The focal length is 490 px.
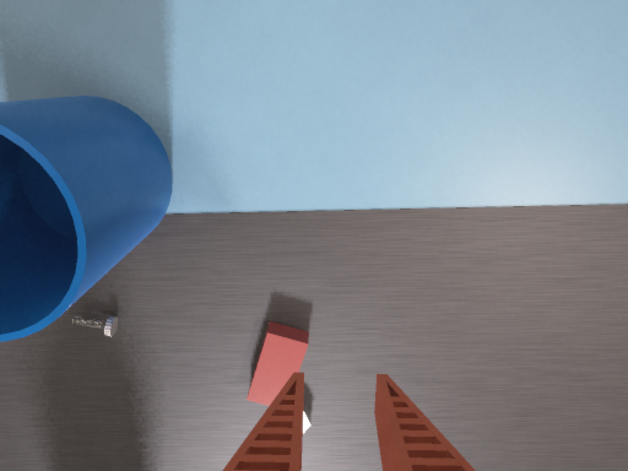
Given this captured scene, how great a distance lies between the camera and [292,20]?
24.8 centimetres

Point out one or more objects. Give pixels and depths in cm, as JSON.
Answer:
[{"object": "block", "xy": [277, 362], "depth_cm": 29.3}, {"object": "bolt", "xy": [99, 324], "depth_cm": 29.4}, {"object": "mug", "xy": [98, 191], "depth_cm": 18.6}]

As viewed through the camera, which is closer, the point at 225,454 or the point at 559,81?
the point at 559,81

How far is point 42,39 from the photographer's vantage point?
0.828 ft

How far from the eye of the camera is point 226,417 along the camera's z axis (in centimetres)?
32.3

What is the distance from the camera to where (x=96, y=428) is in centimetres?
32.7

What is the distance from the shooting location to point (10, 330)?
0.186 meters

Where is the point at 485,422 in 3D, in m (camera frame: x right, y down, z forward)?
(0.113, 0.123, 0.322)

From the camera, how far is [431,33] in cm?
24.9

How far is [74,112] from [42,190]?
0.084 meters

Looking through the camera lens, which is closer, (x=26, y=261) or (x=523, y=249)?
(x=26, y=261)

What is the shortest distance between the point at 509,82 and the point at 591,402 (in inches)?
8.37

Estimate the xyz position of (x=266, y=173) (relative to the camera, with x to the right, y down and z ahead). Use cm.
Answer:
(-2.6, -3.5, 27.3)

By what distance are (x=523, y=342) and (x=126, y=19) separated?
0.957 feet

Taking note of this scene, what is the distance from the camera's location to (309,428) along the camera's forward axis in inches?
12.80

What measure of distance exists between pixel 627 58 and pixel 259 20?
0.624 ft

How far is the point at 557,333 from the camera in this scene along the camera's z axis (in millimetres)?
301
